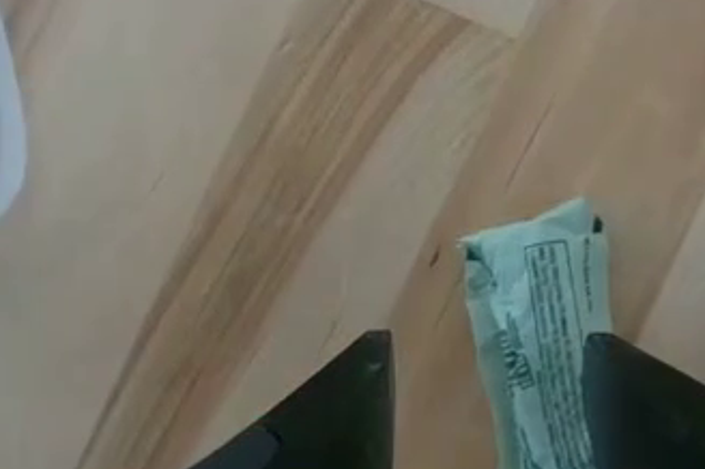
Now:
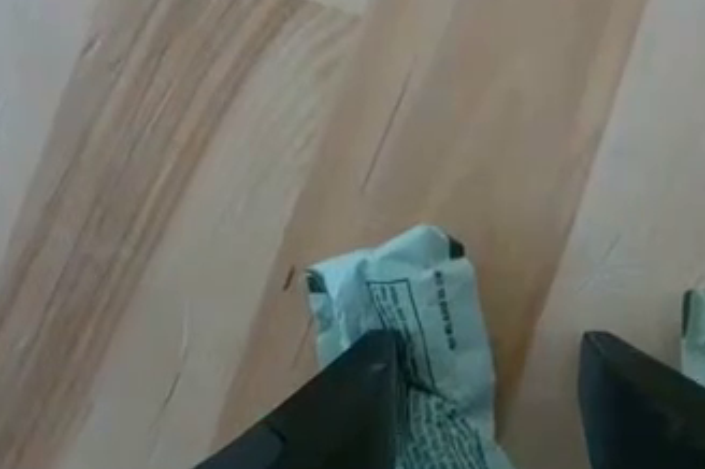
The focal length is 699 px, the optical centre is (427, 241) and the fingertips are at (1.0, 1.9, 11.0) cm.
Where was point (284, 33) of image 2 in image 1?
[451, 48]
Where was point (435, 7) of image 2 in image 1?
[583, 36]
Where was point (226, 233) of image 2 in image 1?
[385, 213]
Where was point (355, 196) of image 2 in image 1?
[500, 194]
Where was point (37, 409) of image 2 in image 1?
[211, 347]
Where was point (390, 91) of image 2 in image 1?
[537, 104]
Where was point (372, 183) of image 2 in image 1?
[515, 184]
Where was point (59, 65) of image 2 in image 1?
[256, 60]
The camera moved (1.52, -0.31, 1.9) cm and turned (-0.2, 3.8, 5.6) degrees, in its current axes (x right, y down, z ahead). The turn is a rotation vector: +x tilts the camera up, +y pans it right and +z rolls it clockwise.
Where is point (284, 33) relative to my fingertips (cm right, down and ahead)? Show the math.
In image 1: (451, 48)
Lens distortion: small
Without the rotation = (451, 48) rotated by (0.2, -3.8, -5.6) degrees = (386, 46)
Shift in x = 386 - 284 = 102 px
Pixels from centre = 386 - 427 = -41 px
Depth = (focal length · move right - pixels from centre · move ahead) / shift = (699 · 1.52 - (-41) · 1.9) / 102 = (1062.48 - (-77.9)) / 102 = 1140.38 / 102 = 11.2 cm
Right of the camera = (x - centre x) · depth / focal length = (284 - 427) · 11.2 / 699 = -2.3 cm
Down from the camera = (y - centre y) · depth / focal length = (33 - 241) · 11.2 / 699 = -3.3 cm
From the fingertips = (right, down, depth) - fingertips = (-2.3, -3.3, 11.2) - (1.0, 1.9, 11.0) = (-3.3, -5.2, 0.2) cm
Would closing now pinch that exact spot? no
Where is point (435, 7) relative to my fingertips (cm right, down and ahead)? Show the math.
In image 1: (583, 36)
Lens distortion: small
Without the rotation = (583, 36) rotated by (0.2, -3.8, -5.6) degrees = (515, 24)
Shift in x = 515 - 435 = 80 px
Pixels from centre = 515 - 427 = 88 px
Depth = (focal length · move right - pixels from centre · move ahead) / shift = (699 · 1.52 - 88 · 1.9) / 80 = (1062.48 - 167.2) / 80 = 895.28 / 80 = 11.2 cm
Right of the camera = (x - centre x) · depth / focal length = (435 - 427) · 11.2 / 699 = 0.1 cm
Down from the camera = (y - centre y) · depth / focal length = (7 - 241) · 11.2 / 699 = -3.7 cm
From the fingertips = (right, down, depth) - fingertips = (0.1, -3.7, 11.2) - (1.0, 1.9, 11.0) = (-0.9, -5.6, 0.2) cm
Would closing now pinch that exact spot? no
